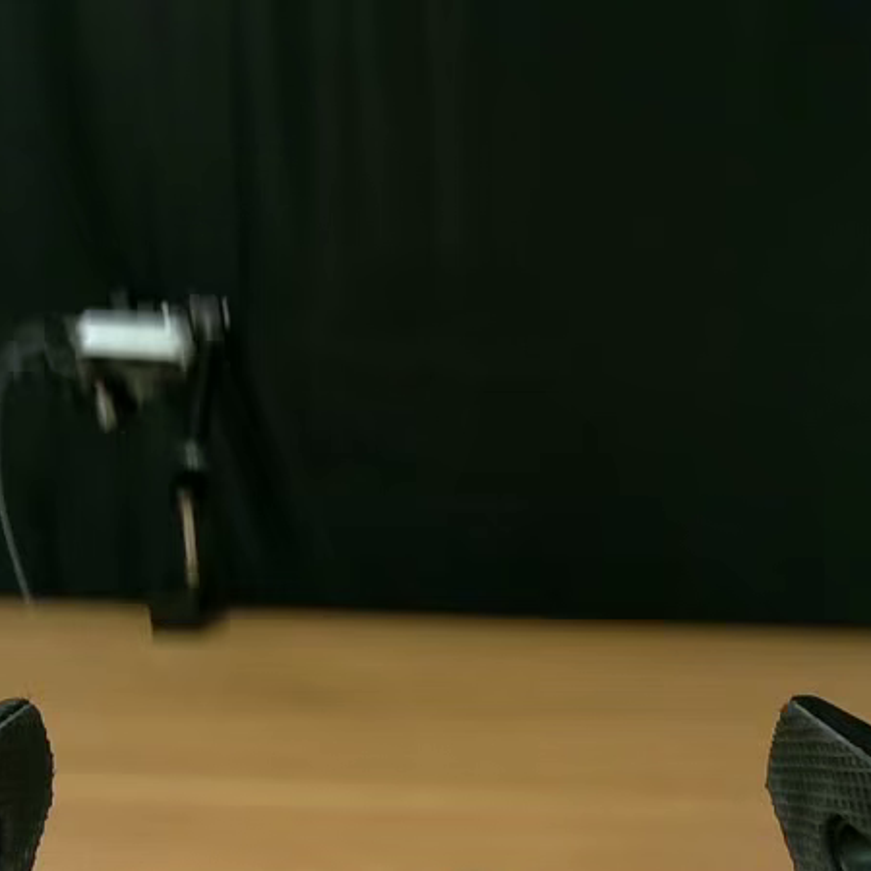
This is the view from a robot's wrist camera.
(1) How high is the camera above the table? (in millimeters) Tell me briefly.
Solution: It's 345 mm up.
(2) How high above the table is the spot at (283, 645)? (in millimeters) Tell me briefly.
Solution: It's 0 mm up.
